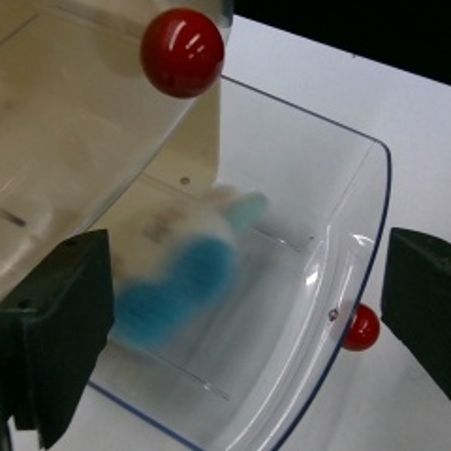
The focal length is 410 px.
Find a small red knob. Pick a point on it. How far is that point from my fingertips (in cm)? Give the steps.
Where the fingertips would meet: at (251, 252), depth ≈ 11.4 cm
Small red knob: at (361, 327), depth ≈ 14.1 cm
Forward = object depth - fingertip depth = 14.1 - 11.4 = 2.7 cm
Right of the fingertips ≈ 4.1 cm
Down from the fingertips ≈ 2.8 cm
Total distance = sqrt(forward^2 + right^2 + down^2) = sqrt(2.7^2 + 4.1^2 + 2.8^2) = 5.7 cm
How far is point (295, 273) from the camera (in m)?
0.220
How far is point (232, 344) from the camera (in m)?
0.199
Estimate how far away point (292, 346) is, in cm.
19.9
